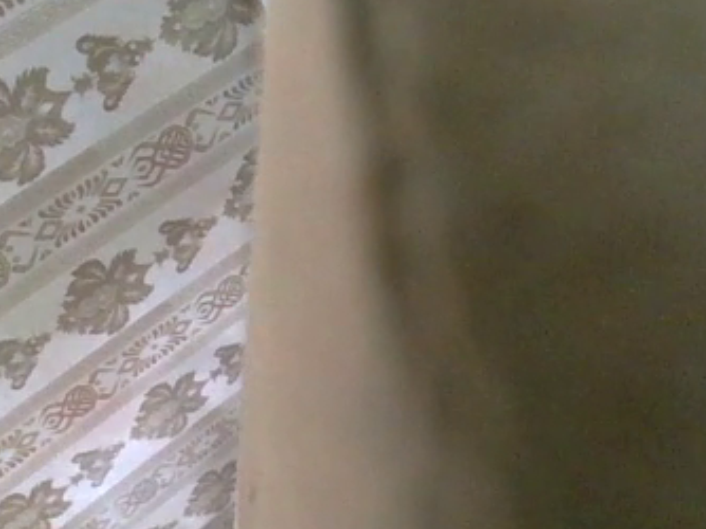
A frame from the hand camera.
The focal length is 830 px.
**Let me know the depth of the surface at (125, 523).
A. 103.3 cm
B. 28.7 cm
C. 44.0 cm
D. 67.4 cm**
D. 67.4 cm

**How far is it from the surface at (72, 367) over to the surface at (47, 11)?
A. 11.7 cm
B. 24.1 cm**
B. 24.1 cm

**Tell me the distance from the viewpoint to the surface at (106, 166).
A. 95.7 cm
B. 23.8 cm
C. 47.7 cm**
C. 47.7 cm

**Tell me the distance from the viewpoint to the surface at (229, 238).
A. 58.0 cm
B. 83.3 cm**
A. 58.0 cm

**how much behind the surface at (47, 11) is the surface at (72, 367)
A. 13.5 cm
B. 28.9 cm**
A. 13.5 cm

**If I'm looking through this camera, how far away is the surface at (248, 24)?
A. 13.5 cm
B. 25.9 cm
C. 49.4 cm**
C. 49.4 cm

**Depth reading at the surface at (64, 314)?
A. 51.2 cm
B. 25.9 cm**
A. 51.2 cm

